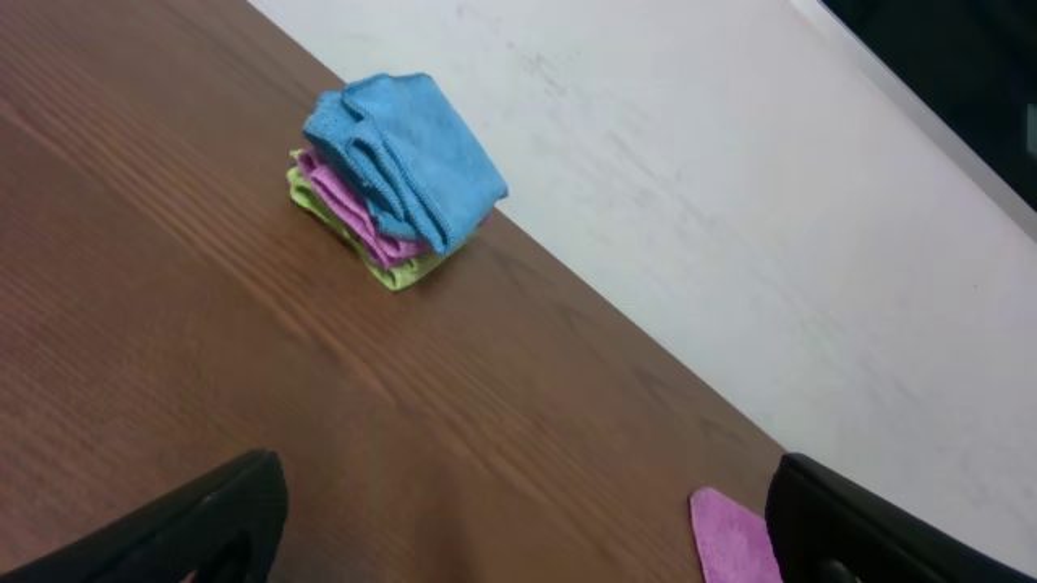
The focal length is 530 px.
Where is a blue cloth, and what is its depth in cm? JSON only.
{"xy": [386, 130], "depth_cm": 34.3}
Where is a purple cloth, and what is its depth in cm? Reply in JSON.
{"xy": [733, 541], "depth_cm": 44.8}
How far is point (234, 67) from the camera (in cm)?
46.7
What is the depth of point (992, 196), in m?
0.559
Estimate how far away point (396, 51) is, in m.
0.623
